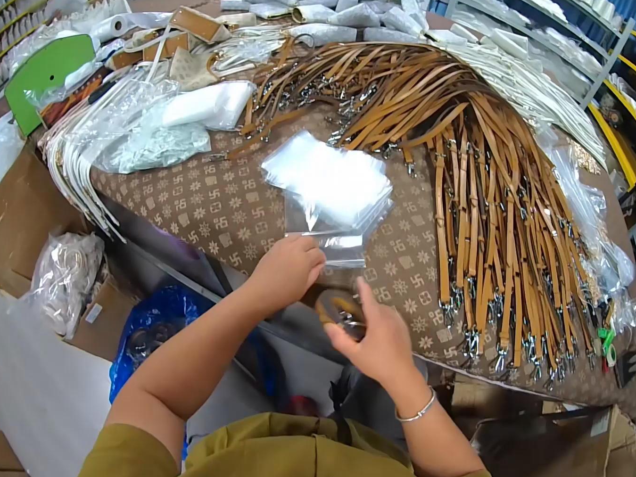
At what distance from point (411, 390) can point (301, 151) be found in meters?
0.43

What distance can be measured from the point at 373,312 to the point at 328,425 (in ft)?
0.75

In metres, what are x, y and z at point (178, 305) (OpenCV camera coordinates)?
(-0.525, 0.240, 0.976)

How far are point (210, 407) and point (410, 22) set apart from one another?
1403mm

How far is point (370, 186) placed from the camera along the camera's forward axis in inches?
18.91

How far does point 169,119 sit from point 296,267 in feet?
1.45

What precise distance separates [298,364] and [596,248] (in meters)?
1.07

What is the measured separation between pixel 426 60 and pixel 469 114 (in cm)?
18.9

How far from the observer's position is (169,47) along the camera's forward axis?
0.70 meters

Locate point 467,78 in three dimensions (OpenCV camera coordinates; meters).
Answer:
(0.387, -0.435, 0.612)

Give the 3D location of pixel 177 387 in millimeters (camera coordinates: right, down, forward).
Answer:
(-144, 145, 239)

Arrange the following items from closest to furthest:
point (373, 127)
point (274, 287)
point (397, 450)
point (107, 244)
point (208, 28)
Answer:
point (274, 287) → point (397, 450) → point (373, 127) → point (208, 28) → point (107, 244)

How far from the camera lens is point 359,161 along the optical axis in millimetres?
510

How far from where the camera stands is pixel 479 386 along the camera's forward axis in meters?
0.75

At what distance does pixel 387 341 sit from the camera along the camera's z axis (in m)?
0.32

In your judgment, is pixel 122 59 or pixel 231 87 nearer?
pixel 231 87

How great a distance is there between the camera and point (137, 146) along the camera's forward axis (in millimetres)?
514

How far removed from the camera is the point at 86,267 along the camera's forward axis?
0.69 meters

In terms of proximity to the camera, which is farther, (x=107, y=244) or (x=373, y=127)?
(x=107, y=244)

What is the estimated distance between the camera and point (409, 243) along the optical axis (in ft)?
1.55

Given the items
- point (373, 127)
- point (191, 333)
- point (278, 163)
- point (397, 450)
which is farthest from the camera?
point (373, 127)

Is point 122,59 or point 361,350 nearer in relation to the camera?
point 361,350

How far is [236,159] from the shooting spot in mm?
538
